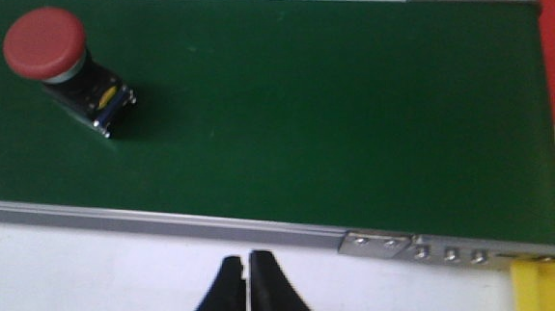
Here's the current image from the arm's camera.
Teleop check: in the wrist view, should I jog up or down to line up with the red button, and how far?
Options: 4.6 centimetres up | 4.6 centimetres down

4.6 centimetres up

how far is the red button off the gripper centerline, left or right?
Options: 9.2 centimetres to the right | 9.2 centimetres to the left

9.2 centimetres to the left

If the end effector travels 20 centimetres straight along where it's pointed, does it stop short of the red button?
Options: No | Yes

No

